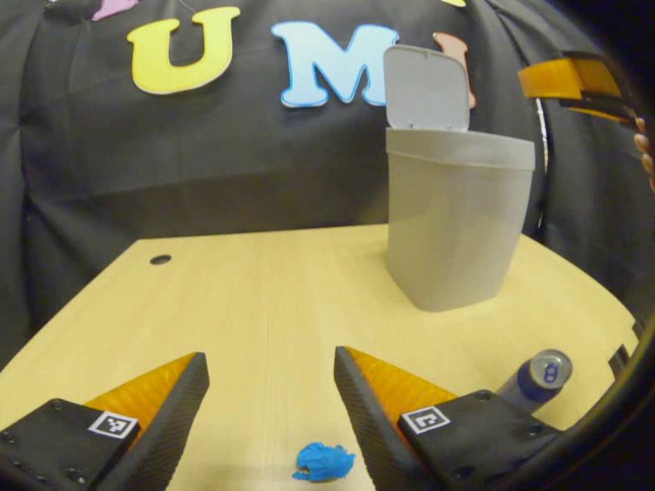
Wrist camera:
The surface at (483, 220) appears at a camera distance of 31.3 cm.
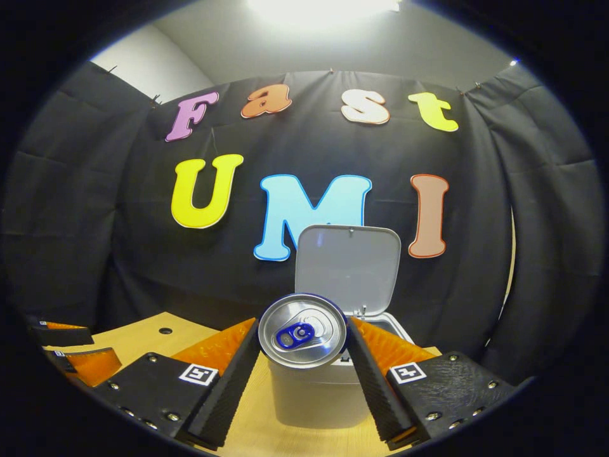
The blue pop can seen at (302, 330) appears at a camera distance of 12.2 cm.
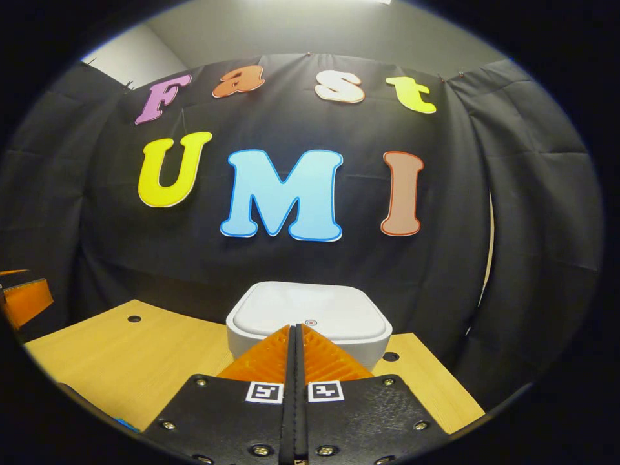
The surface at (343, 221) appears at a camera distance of 56.1 cm.
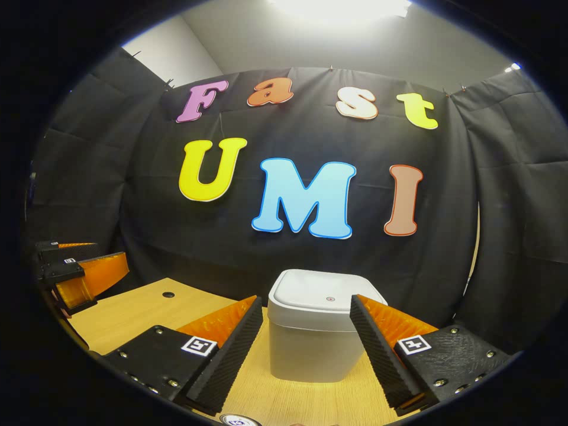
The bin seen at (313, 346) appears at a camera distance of 23.2 cm.
